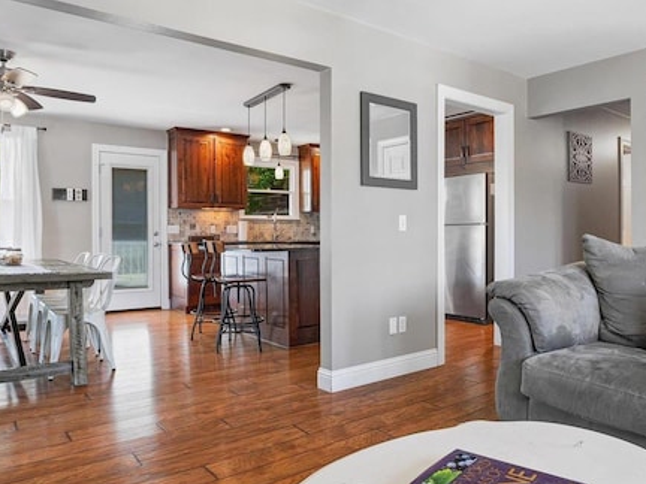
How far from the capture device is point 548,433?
4.35 feet

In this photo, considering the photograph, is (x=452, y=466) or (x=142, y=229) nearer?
(x=452, y=466)

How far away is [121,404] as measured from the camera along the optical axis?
3.05 m

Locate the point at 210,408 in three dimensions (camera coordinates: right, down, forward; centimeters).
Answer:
(-64, 95, 294)

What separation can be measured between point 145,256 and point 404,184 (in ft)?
14.5

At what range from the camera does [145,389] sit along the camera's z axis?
3.34 metres

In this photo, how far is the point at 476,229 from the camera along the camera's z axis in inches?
216

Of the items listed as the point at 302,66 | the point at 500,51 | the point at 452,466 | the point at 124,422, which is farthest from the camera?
the point at 500,51

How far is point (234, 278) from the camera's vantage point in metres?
4.59

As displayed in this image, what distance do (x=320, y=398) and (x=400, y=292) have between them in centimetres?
97

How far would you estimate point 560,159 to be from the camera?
4813 mm

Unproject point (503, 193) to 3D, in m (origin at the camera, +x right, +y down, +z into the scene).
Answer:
(1.56, -0.42, 4.37)

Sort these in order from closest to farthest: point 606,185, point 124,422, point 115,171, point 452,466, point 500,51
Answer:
point 452,466
point 124,422
point 500,51
point 606,185
point 115,171

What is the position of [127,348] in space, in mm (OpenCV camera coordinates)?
(-1693, 932, 4545)

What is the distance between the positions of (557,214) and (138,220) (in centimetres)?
506

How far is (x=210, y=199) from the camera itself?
273 inches

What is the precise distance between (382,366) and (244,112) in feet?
12.0

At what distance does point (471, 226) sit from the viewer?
18.1 ft

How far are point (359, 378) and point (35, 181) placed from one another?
181 inches

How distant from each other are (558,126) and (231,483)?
4.32 m

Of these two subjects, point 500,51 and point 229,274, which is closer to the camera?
point 500,51

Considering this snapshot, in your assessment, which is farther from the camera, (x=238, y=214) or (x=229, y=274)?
(x=238, y=214)

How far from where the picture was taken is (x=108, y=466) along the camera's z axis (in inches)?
87.5
